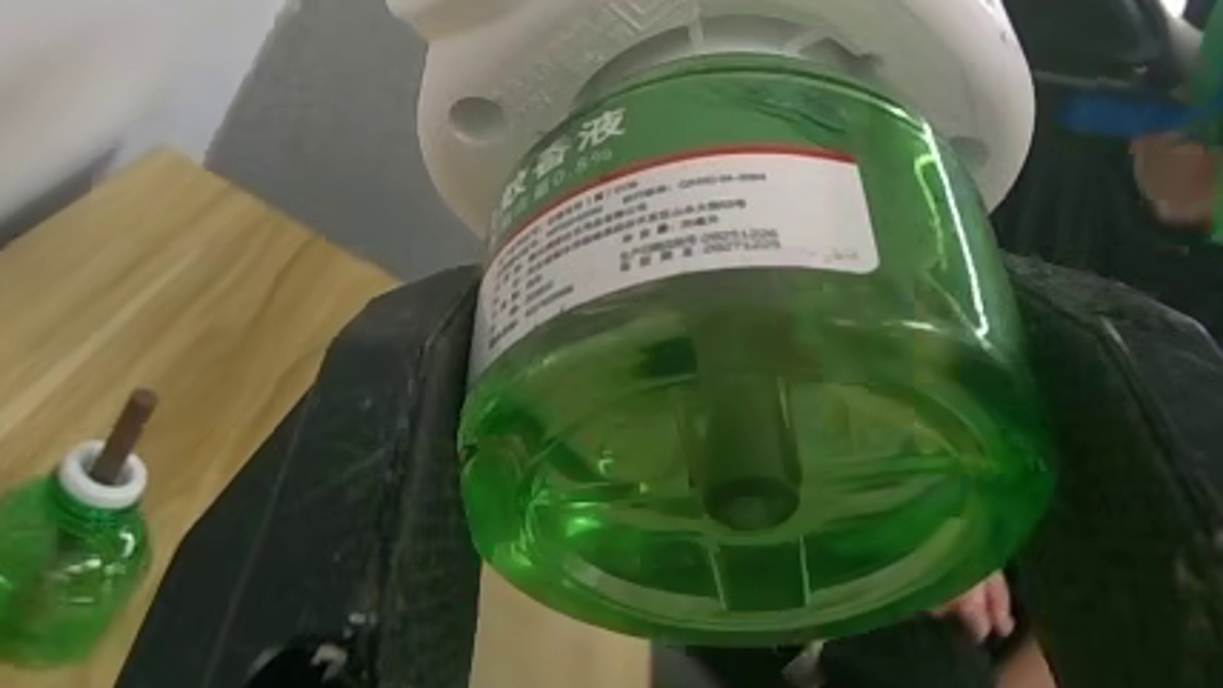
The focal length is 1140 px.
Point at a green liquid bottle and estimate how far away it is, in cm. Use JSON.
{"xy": [750, 415], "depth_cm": 7.4}
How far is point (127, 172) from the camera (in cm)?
50.6
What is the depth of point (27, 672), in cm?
28.7
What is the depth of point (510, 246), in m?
0.084
